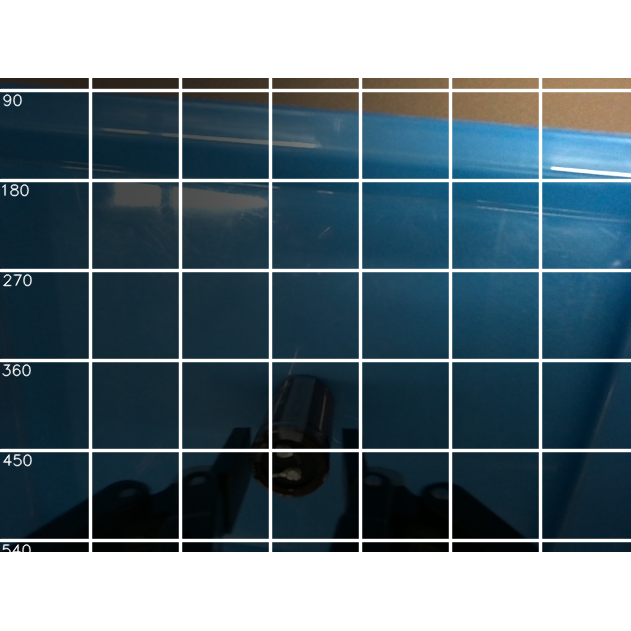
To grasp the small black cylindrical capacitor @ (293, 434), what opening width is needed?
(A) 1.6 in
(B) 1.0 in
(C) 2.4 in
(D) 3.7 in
B
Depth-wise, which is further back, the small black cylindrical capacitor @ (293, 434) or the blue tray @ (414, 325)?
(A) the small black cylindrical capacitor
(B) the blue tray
B
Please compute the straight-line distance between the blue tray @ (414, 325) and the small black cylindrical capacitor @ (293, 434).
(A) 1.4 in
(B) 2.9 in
B
